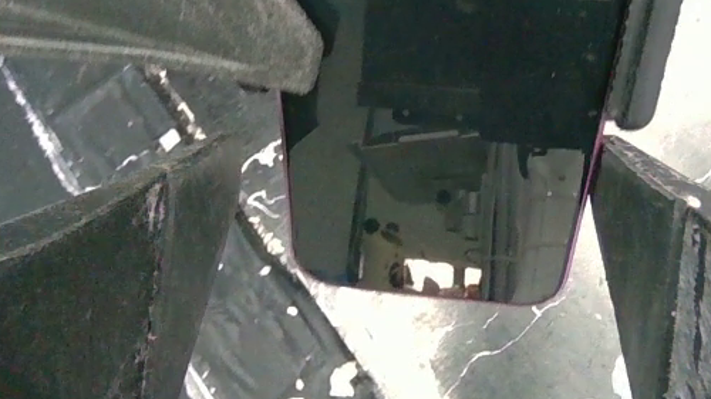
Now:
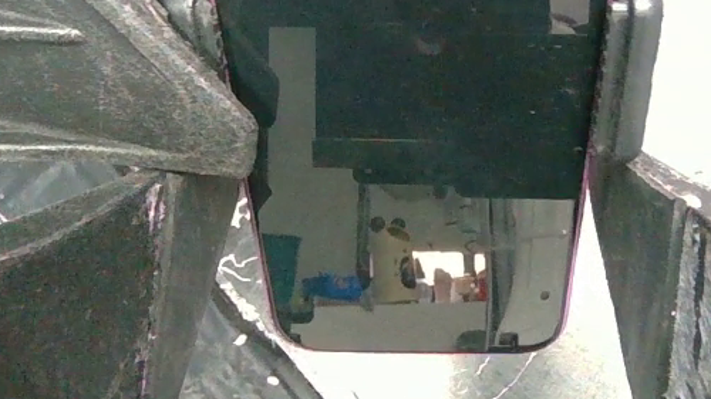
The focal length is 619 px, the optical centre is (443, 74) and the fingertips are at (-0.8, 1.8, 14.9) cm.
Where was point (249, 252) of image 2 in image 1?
[279, 190]
